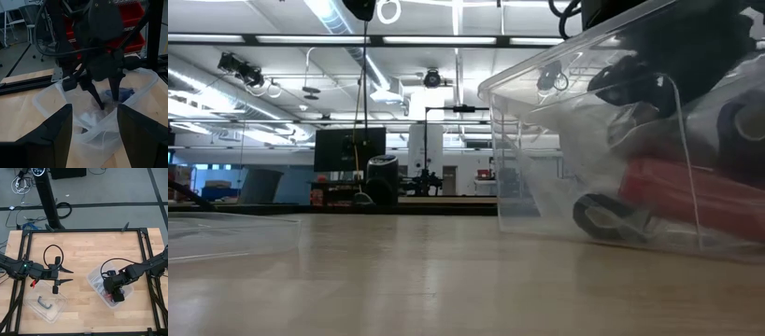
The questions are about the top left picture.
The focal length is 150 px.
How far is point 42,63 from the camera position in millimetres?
3055

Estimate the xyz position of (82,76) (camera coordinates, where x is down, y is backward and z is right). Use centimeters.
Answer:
(-1.7, -34.2, -0.4)

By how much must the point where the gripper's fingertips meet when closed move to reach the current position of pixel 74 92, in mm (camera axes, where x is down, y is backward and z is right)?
(4, -304, -34)

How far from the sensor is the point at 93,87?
0.34 meters

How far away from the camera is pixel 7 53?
13.555 ft

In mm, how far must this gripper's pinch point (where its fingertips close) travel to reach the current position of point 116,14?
204

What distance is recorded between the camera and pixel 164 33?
10.503ft

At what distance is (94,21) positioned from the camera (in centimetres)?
24.7

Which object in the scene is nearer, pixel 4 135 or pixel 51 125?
pixel 51 125

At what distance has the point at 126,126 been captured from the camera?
0.287ft

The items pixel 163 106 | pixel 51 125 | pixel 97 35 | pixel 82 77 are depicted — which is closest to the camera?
pixel 51 125

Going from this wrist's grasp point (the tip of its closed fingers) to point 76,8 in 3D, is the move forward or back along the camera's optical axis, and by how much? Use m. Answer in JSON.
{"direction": "forward", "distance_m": 0.195}

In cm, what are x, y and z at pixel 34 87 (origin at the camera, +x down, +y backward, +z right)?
(1.4, -67.5, -22.3)

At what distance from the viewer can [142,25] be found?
0.56m

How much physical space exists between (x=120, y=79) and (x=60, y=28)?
320mm

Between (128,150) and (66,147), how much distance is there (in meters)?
0.04

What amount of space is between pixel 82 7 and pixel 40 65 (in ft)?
9.30

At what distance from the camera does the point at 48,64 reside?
295.3 centimetres

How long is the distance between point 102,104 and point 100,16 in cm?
21.2

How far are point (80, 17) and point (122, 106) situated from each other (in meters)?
0.24

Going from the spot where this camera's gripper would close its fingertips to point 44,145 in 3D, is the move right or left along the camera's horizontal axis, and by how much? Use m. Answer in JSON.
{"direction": "left", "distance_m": 0.022}

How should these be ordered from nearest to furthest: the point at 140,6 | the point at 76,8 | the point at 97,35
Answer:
the point at 97,35
the point at 76,8
the point at 140,6

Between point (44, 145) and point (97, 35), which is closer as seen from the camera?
point (44, 145)

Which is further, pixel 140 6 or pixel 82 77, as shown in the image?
pixel 140 6

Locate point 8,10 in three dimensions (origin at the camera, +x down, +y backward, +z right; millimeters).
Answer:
(-2205, -4478, -2262)

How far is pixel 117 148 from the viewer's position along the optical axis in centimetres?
36.8

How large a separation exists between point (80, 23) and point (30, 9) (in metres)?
3.26
